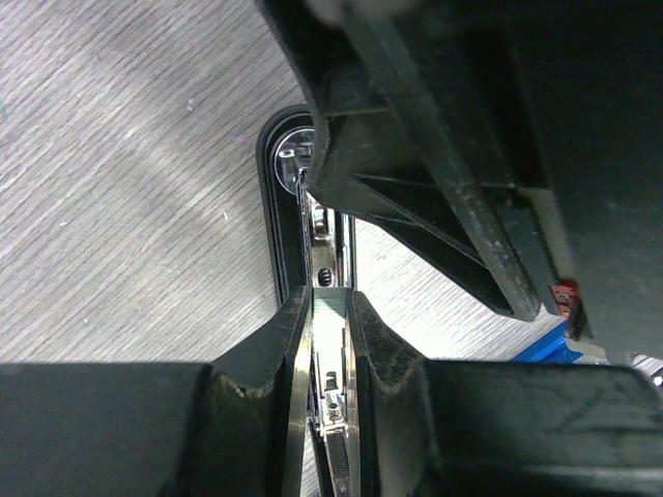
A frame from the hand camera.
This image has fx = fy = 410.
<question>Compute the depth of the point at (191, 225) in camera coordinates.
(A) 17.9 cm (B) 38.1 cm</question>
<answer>(A)</answer>
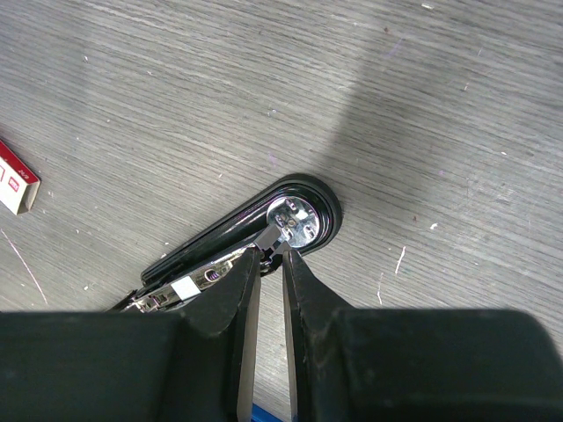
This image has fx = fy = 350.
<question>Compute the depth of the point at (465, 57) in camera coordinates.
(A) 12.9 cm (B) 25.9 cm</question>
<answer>(A)</answer>
